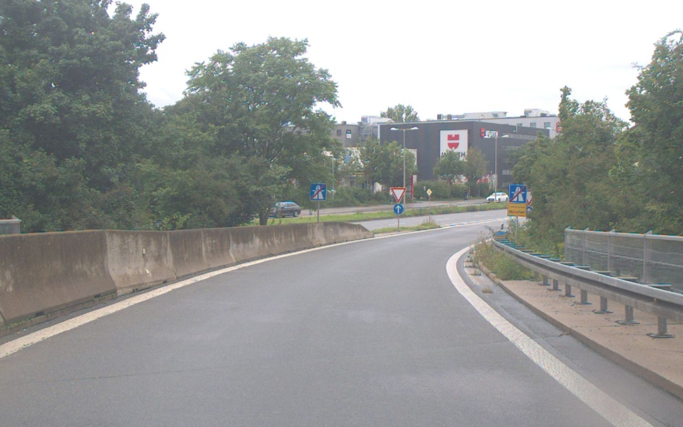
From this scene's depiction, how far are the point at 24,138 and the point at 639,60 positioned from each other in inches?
486

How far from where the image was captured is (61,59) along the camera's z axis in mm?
19268

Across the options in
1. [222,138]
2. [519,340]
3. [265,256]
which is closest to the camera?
[519,340]

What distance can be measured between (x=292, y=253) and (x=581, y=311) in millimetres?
17175

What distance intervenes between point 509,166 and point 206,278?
24.9 meters

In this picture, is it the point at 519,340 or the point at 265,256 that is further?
the point at 265,256

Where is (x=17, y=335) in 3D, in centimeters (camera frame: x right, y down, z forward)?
(-380, 136, 973)

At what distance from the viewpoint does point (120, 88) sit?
1820 cm

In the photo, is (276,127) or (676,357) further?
(276,127)

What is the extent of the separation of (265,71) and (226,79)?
2.22 meters

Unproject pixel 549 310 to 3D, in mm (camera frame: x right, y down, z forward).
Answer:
(3230, 1440, 12966)

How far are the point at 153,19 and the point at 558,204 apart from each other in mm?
15270

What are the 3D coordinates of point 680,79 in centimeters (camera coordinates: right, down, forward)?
(644, -242, 1590)

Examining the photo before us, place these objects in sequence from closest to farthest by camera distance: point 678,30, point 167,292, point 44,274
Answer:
point 44,274, point 167,292, point 678,30

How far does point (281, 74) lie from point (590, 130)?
14.4m

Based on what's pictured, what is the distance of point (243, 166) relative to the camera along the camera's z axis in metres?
33.9

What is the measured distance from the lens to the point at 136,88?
20088 mm

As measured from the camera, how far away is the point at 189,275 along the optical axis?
18.5 metres

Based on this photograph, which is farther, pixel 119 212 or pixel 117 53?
pixel 117 53

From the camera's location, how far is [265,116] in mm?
37202

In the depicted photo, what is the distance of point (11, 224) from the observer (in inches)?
523

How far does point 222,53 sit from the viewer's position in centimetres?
3995

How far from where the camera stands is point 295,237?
32.9 meters
